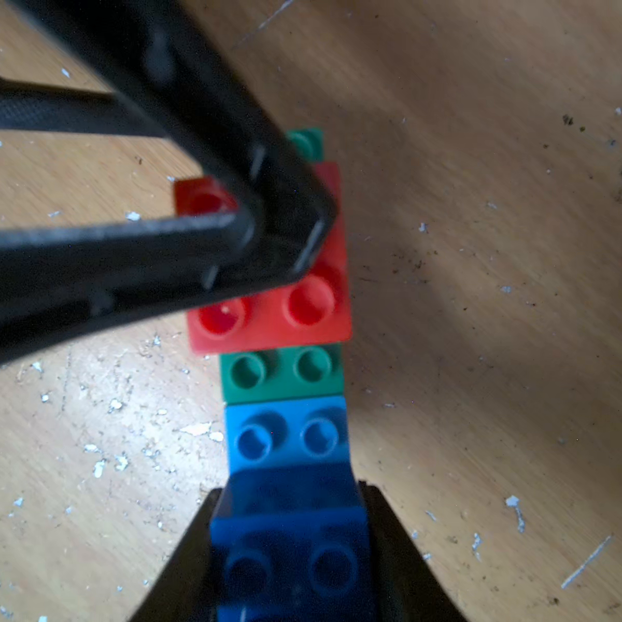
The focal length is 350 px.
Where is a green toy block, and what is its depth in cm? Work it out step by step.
Pixel: (297, 372)
Opposite edges: (221, 379), (342, 368)
Apparent span = √((342 − 221)² + (379 − 368)²) = 121 px
Real span ≈ 3.0 cm
Depth = focal length × real span / apparent span = 350 × 3.0 / 121 = 8.7 cm
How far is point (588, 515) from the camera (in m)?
0.157
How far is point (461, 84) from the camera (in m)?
0.159
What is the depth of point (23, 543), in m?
0.172
